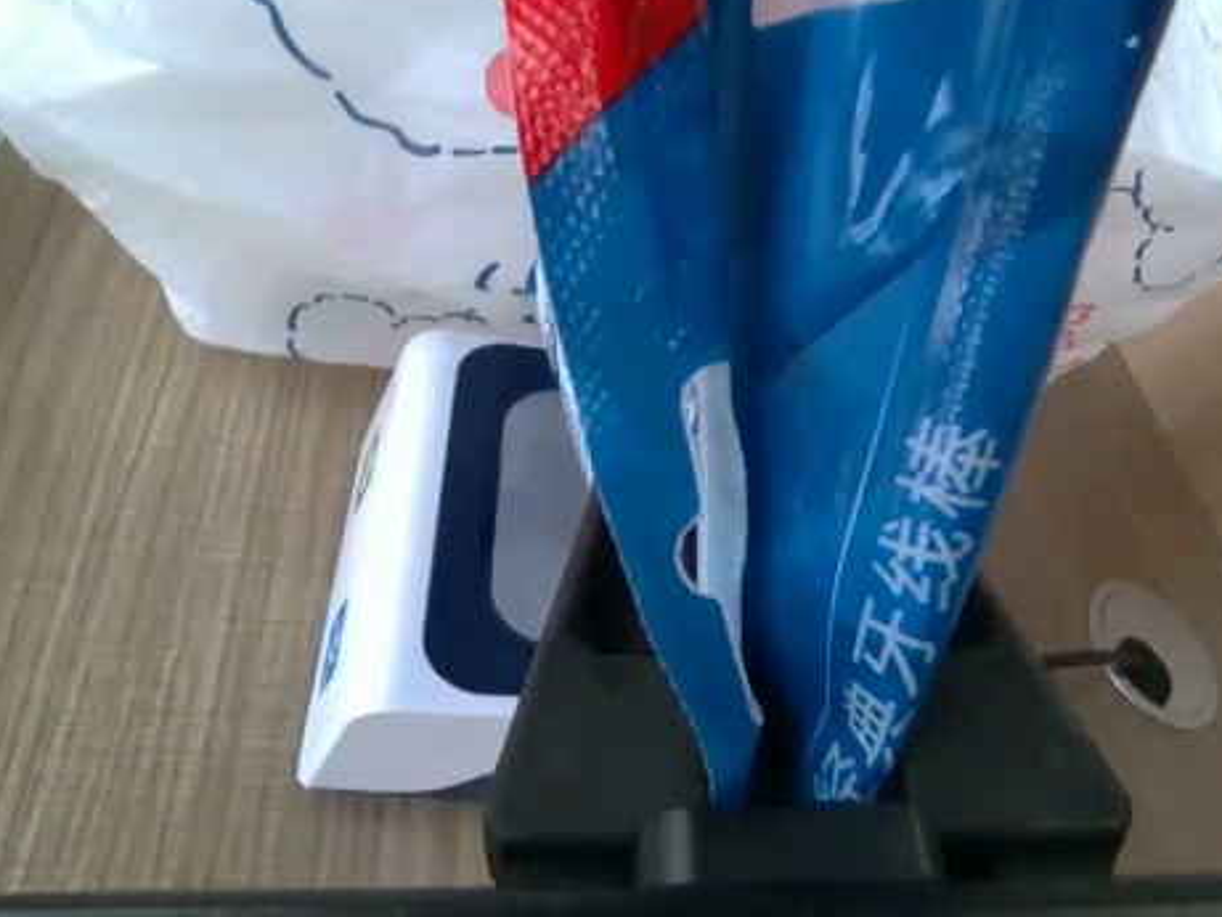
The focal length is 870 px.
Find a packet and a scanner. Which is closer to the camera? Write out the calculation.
Packet: at (841, 335), depth ≈ 6.2 cm
Scanner: at (441, 600), depth ≈ 15.4 cm
Comparison: 6.2 < 15.4
Closer: packet
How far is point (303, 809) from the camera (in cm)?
17.2
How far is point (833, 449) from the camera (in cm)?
6.5
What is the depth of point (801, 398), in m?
0.066
